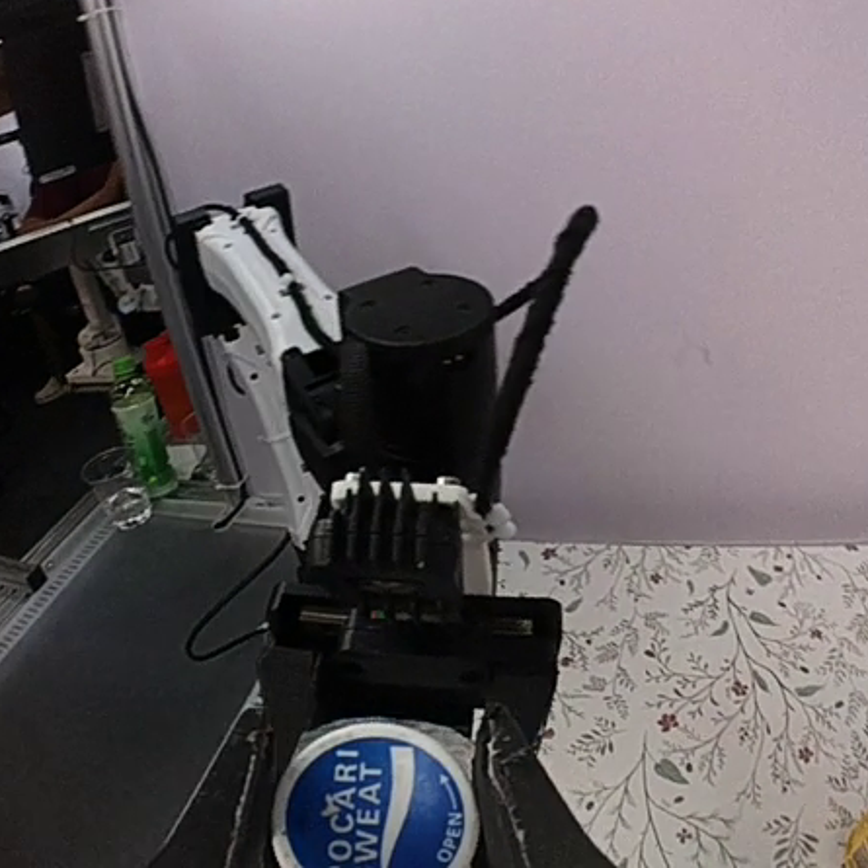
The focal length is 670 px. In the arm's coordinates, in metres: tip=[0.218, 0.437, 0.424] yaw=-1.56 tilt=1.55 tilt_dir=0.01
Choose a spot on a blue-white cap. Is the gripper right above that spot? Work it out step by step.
Blue-white cap: at (410, 798)
Where the gripper would land: below the picture
Gap right in the picture ≈ 0.007 m
Gap up in the picture ≈ -0.019 m (measured parallel to the ground, though from here the point appears above the landing spot)
Picture right, in the arm's axes = (cos(yaw), sin(yaw)) = (cos(-1.56), sin(-1.56)) = (0.011, -1.000)
Picture up, in the arm's axes = (-sin(yaw), cos(yaw)) = (1.000, 0.011)
Move = gap right × picture right + gap up × picture up = 0.007 × (0.011, -1.000) + (-0.019) × (1.000, 0.011) = (-0.019, -0.007) m
Goal = tip + move = (0.218, 0.437) + (-0.019, -0.007) = (0.199, 0.430) m
Distance to move = √((-0.019)² + (-0.007)²) = 0.02025 m
Lined up (within 0.02 m)? 0.02025 ≥ 0.02, so no
